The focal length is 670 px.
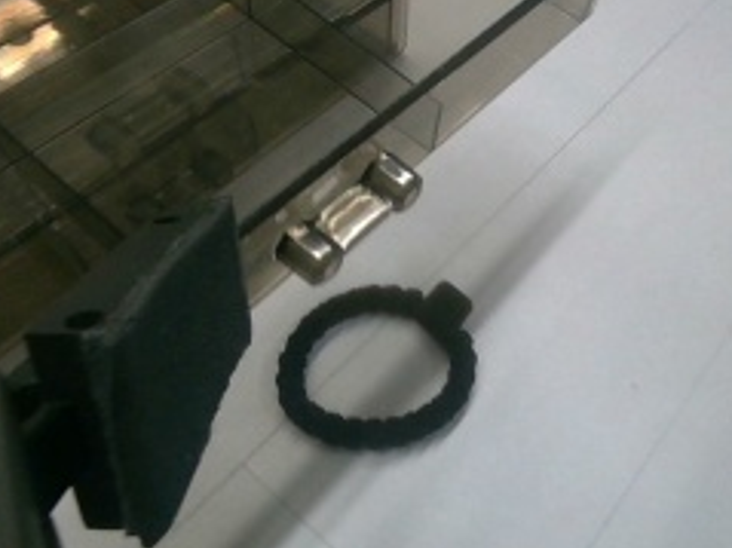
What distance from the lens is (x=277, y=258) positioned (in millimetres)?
138

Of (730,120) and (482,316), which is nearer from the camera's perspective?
(482,316)

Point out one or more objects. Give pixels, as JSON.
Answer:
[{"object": "ring", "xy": [378, 362]}]

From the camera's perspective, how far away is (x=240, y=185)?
9.69 inches

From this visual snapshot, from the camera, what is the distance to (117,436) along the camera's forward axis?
0.251 ft

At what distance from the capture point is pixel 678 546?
17.7 centimetres

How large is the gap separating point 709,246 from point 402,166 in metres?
0.149

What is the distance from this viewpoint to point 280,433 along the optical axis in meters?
0.199

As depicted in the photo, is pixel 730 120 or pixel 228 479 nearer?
pixel 228 479

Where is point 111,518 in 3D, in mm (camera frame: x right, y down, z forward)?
(-29, 28, 79)

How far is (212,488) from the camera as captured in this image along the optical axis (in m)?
0.191

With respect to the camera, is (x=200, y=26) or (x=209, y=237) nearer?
(x=209, y=237)

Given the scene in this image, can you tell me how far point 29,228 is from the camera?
0.195m

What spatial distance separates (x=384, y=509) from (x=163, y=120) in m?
0.130

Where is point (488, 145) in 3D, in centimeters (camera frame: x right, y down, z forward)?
(4.8, -5.0, 25.6)

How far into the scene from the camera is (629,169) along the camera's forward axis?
251 millimetres

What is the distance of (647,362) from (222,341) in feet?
0.520

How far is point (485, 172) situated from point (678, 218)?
0.248 feet
